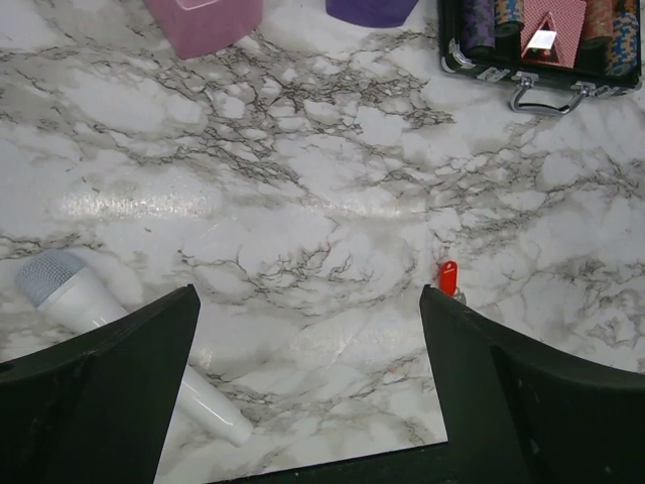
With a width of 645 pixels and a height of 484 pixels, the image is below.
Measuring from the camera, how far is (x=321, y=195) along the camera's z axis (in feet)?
1.350

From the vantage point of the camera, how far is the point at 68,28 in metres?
0.335

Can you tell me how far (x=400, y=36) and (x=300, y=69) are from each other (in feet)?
0.423

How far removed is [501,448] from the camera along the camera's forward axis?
0.274 ft

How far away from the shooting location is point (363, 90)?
42.7 cm

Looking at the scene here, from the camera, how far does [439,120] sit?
0.460 meters

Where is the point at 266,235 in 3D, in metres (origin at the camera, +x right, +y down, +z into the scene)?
(-0.058, -0.011, 0.392)

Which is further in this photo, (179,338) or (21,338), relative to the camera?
(21,338)

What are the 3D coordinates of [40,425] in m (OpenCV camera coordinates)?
(-0.050, 0.031, 0.068)

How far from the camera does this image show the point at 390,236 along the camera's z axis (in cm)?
43.8

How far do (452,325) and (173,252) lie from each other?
0.305 meters

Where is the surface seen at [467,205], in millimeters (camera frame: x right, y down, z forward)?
(170, -50, 472)

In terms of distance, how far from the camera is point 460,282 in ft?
1.538

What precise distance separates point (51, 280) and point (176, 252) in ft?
0.330

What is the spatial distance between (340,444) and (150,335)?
0.365 m

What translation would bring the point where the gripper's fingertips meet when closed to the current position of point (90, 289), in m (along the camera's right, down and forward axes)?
(-0.180, 0.015, 0.161)

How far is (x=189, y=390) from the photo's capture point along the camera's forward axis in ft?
1.120

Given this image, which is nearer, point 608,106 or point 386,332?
point 386,332

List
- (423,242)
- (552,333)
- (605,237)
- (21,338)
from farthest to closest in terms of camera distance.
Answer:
(605,237) → (552,333) → (423,242) → (21,338)

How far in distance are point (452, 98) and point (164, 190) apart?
0.339m

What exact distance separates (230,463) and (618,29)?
689mm

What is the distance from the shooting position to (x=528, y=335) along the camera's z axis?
0.504 m

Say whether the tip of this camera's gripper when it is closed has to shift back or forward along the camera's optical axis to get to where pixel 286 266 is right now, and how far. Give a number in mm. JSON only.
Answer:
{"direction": "forward", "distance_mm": 250}

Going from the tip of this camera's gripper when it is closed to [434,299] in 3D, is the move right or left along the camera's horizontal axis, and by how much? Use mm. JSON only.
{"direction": "right", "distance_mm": 44}

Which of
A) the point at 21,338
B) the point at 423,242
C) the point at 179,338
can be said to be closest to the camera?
the point at 179,338

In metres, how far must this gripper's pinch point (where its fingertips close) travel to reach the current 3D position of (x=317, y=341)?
0.272

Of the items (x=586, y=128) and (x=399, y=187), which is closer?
(x=399, y=187)
